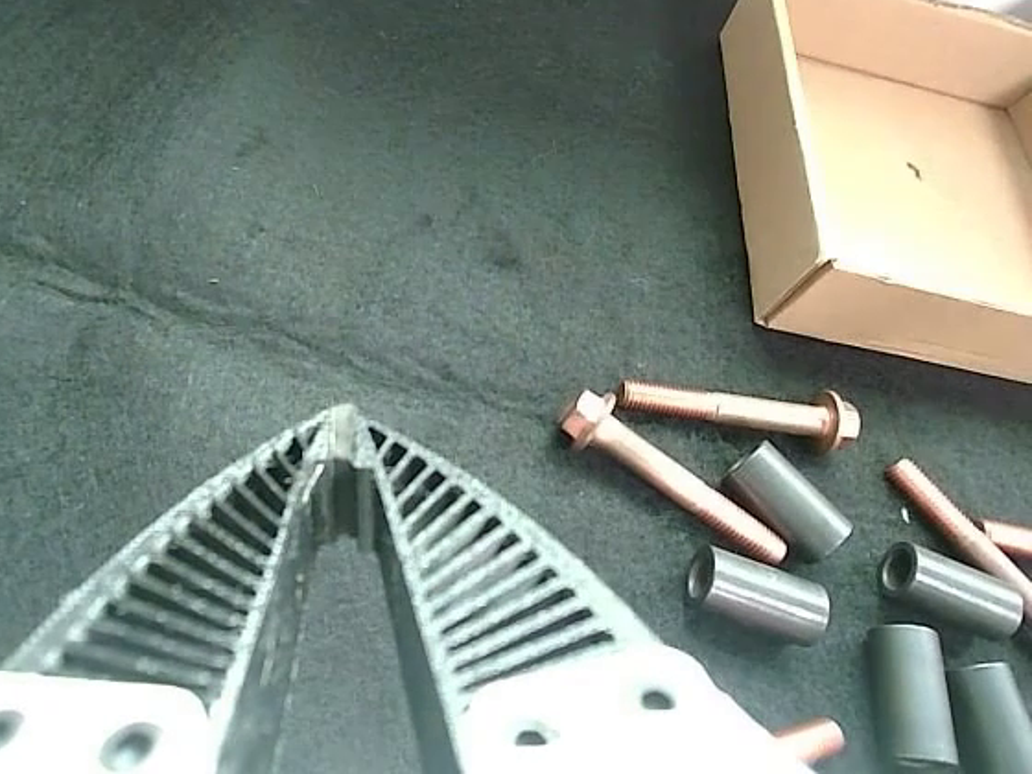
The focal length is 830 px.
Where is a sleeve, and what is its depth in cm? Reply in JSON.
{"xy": [756, 598], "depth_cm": 21.8}
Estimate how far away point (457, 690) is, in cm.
8.0
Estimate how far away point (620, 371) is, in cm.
26.1
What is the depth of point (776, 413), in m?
0.25
